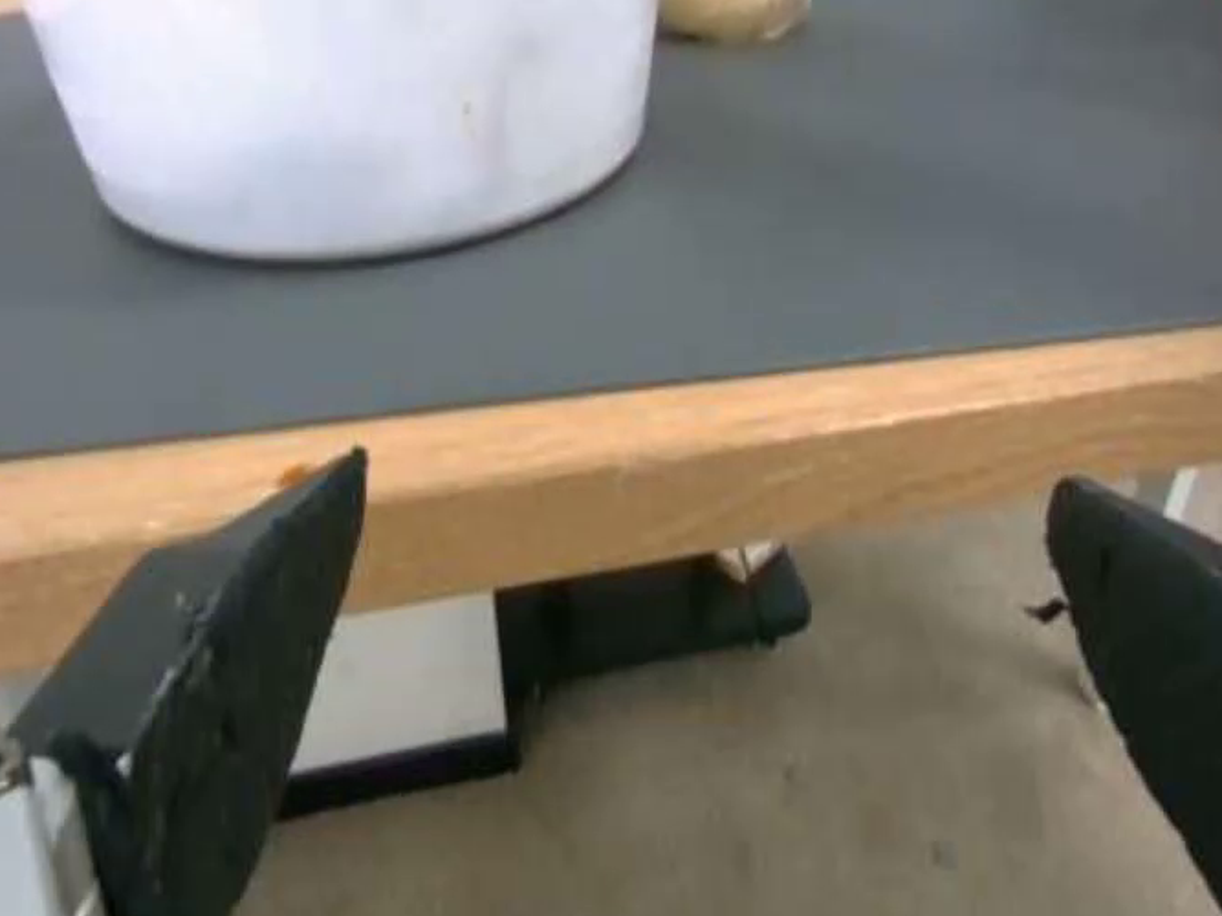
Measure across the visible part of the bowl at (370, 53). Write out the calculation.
Real span ≈ 17.1 cm
Edge pixels: (41, 53), (651, 53)
Span in pixels = 651 − 41 = 610 px
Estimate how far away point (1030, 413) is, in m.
0.208
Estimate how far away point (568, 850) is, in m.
1.052
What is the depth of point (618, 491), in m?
0.195
